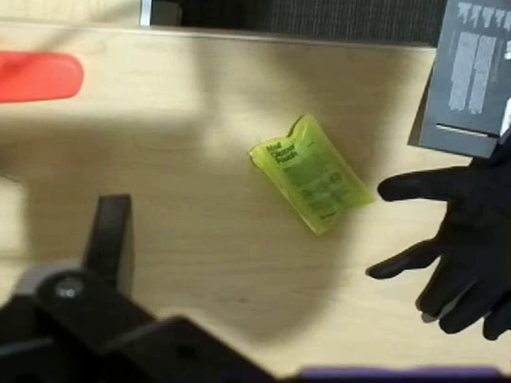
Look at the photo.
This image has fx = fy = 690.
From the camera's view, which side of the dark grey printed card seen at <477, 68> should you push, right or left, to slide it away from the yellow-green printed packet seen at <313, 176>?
left
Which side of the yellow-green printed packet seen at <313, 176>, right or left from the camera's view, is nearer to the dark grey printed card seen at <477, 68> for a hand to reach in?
right
